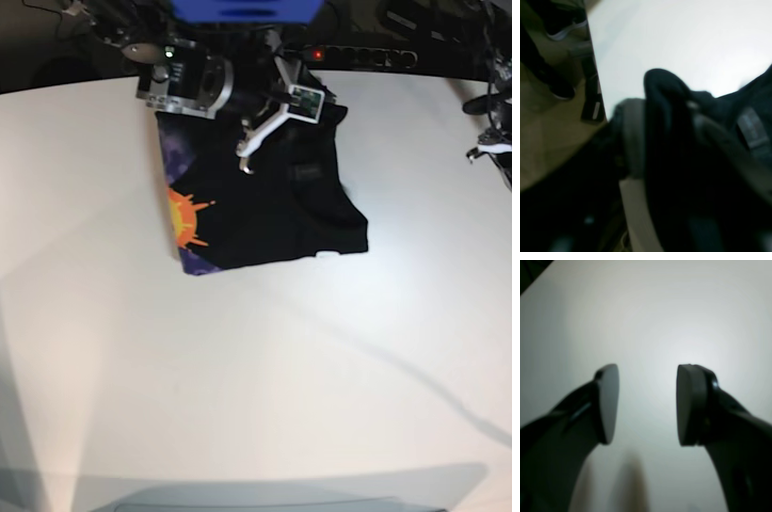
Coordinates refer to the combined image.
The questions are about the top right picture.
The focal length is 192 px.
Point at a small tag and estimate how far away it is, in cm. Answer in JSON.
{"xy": [754, 135], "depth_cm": 17.0}
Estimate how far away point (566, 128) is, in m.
1.037
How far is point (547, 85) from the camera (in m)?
1.093
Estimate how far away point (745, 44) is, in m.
0.229
